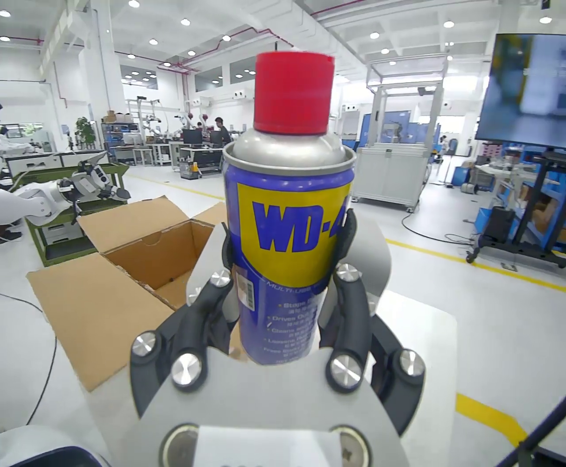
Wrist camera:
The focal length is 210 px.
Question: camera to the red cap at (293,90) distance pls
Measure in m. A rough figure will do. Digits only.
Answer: 0.07

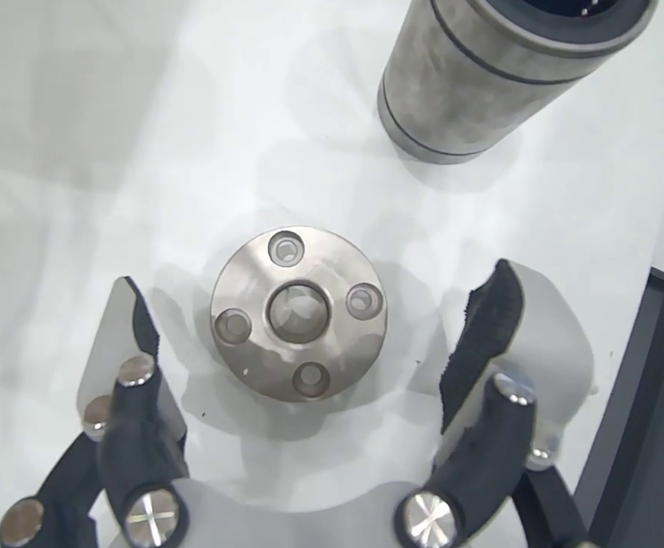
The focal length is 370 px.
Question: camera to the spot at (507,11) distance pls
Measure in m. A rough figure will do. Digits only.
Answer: 0.07

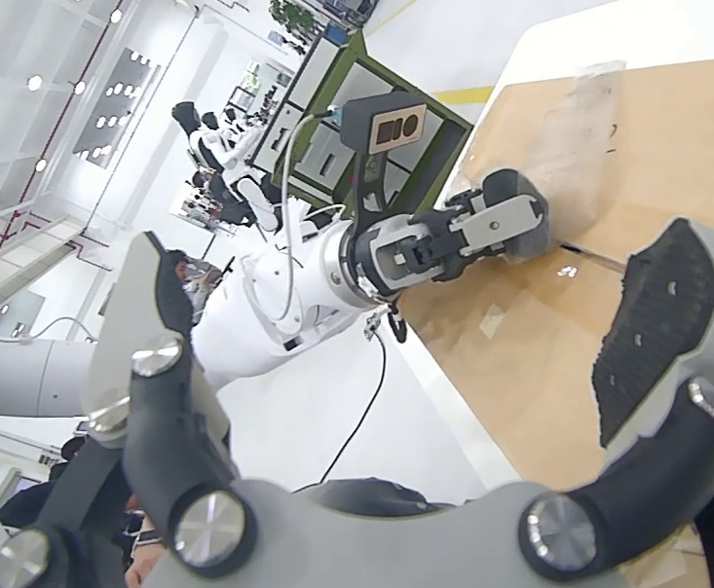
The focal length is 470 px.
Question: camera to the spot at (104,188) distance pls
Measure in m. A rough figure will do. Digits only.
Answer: 6.18

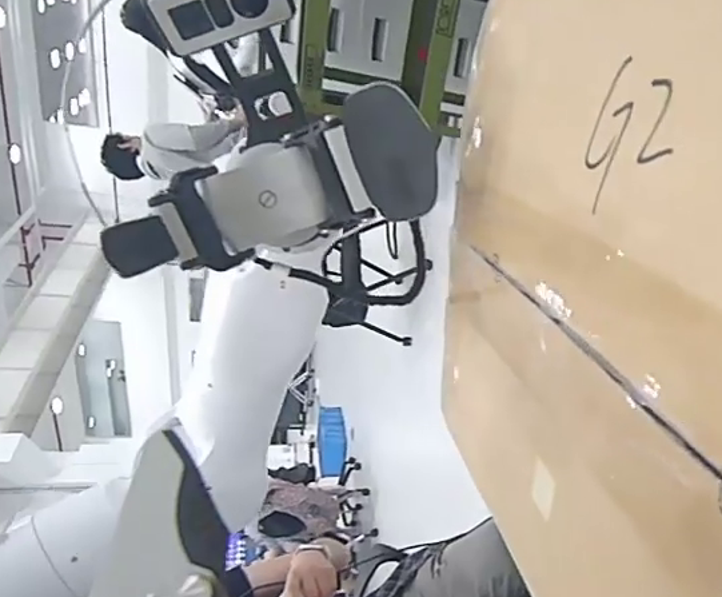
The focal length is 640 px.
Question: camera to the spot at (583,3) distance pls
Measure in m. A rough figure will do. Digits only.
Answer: 0.20

